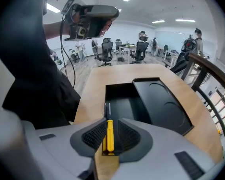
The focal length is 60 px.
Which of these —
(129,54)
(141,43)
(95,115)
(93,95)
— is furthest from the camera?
(129,54)

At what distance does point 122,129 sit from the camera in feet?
0.298

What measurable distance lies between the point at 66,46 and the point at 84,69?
2722 millimetres

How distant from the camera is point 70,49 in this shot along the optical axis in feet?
9.560

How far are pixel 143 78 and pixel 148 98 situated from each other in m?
0.103

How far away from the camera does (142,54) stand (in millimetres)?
1960

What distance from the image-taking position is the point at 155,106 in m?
0.154

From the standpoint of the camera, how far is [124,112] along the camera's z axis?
22.1cm

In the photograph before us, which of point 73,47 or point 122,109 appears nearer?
point 122,109

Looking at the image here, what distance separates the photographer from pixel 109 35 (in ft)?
11.804

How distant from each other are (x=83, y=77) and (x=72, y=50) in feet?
8.834

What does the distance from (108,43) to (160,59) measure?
410.4 centimetres

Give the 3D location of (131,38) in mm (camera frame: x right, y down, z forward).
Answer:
(1630, -4274, 3820)

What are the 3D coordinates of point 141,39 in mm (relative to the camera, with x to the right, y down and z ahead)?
(986, -1726, 1535)

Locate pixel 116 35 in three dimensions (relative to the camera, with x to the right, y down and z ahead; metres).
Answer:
(0.372, -4.319, 3.675)

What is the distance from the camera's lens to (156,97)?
178 mm

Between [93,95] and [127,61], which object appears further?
[127,61]

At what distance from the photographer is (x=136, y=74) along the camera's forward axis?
0.416 m

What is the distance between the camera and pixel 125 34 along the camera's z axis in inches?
142.54

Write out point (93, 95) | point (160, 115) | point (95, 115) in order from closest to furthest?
1. point (160, 115)
2. point (95, 115)
3. point (93, 95)

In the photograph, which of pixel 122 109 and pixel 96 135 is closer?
pixel 96 135

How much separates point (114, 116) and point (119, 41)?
537.5 centimetres

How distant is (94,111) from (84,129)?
17.7 centimetres
